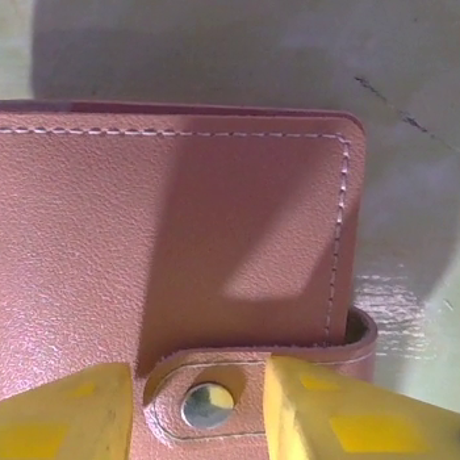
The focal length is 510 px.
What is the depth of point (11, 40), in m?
0.104
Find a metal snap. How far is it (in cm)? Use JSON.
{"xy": [208, 404], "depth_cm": 9.2}
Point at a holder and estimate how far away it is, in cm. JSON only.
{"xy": [159, 237], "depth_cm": 8.8}
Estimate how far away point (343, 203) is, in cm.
8.8
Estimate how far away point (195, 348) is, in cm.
9.2
